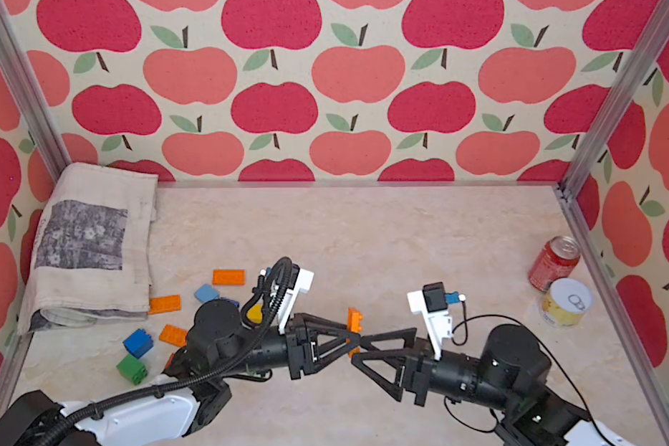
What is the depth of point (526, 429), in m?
0.600
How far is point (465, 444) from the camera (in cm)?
85.8
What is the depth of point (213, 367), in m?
0.651
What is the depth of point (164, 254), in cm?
112.0
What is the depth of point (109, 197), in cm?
114.3
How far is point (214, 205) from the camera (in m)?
1.214
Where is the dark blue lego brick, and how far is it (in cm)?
(137, 343), 95.2 cm
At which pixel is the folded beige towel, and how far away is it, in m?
(89, 262), 1.019 m
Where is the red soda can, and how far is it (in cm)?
(556, 260), 96.8 cm
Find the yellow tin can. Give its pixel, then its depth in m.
(566, 300), 0.961 m
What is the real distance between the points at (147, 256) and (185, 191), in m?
0.204
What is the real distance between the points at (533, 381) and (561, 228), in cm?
69.6
